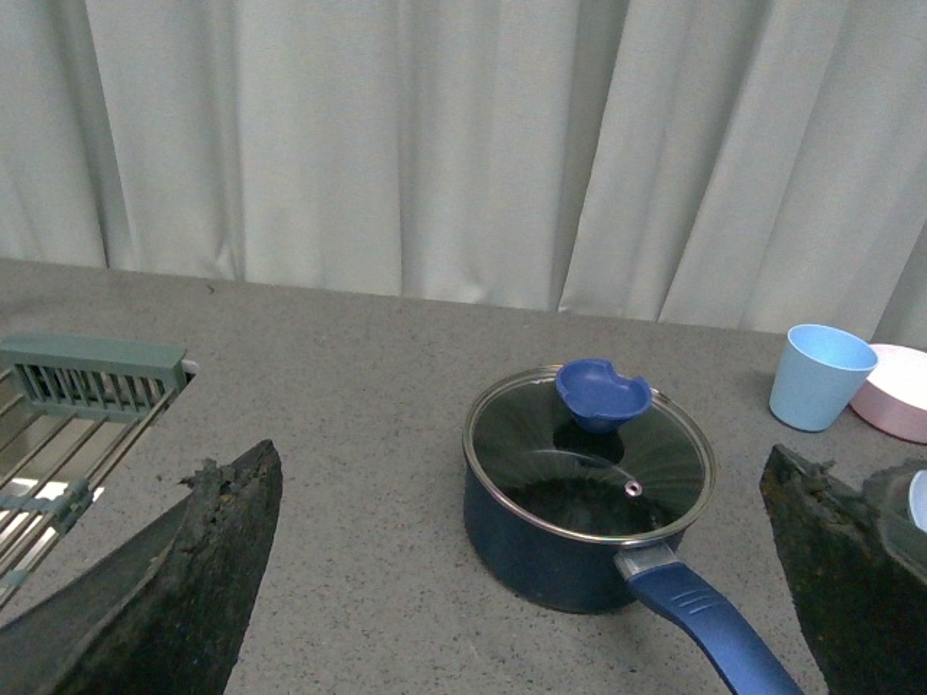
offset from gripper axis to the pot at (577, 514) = 6.1 cm right and 19.6 cm down
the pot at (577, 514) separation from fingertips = 27.4 cm
